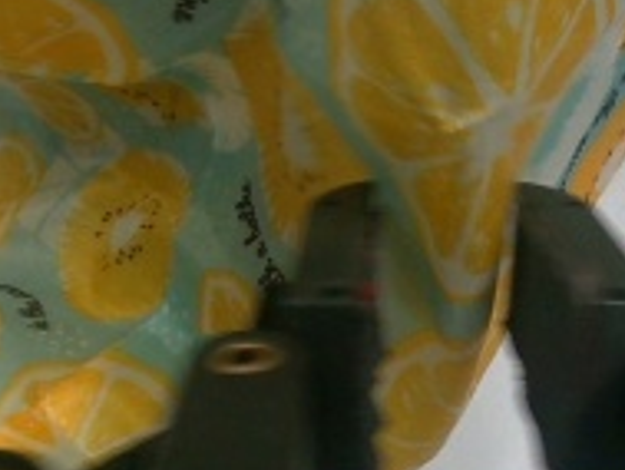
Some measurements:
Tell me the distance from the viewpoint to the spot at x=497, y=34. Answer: Roughly 10.0 cm from the viewpoint.
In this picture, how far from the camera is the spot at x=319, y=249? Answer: The spot at x=319, y=249 sits about 8.9 cm away.
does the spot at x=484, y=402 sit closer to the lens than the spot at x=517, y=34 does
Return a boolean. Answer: False
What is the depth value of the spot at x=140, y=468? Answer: 7.2 cm, roughly.
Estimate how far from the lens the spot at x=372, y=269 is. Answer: Around 8.4 cm.
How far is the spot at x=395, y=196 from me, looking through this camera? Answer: Around 9.7 cm.
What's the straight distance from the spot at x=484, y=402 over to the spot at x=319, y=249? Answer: About 12.0 cm, straight-line.
